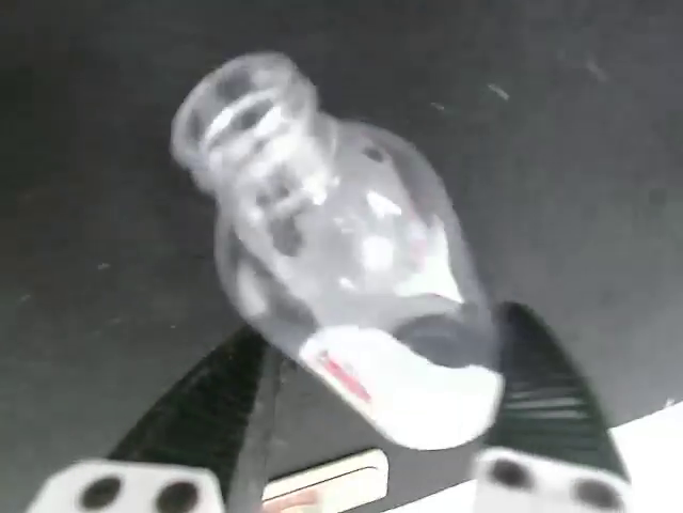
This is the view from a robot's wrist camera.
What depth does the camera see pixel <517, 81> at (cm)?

It's 11.3 cm away.

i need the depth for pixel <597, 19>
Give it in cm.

That's 10.7 cm.

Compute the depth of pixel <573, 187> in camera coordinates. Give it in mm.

Looks like 146 mm.

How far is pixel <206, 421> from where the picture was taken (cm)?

Around 9.2 cm.

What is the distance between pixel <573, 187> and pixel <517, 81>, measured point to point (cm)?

It's about 4.9 cm.

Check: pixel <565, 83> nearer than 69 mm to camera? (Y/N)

N

